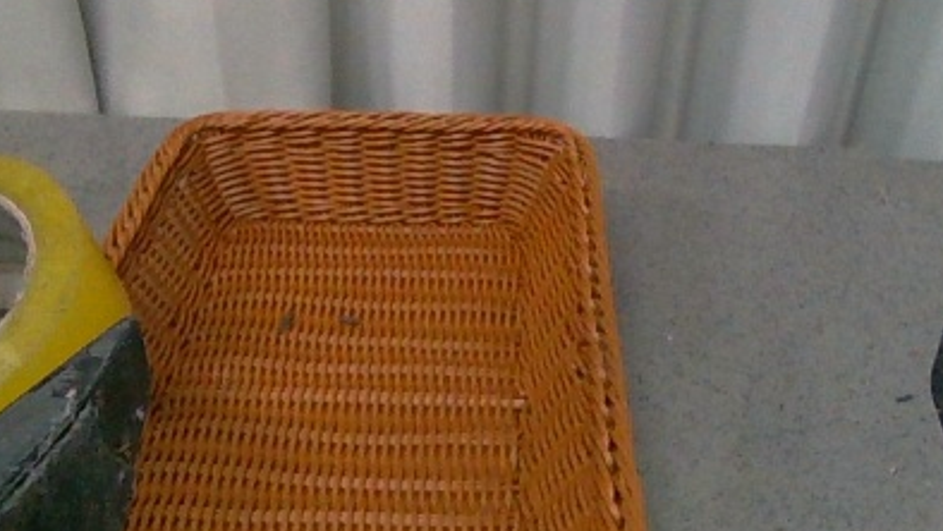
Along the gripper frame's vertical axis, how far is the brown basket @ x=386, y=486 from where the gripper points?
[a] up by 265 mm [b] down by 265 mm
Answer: b
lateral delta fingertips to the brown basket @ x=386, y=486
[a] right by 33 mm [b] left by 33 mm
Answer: b
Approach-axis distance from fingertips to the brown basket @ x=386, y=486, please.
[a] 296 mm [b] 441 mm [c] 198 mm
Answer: c
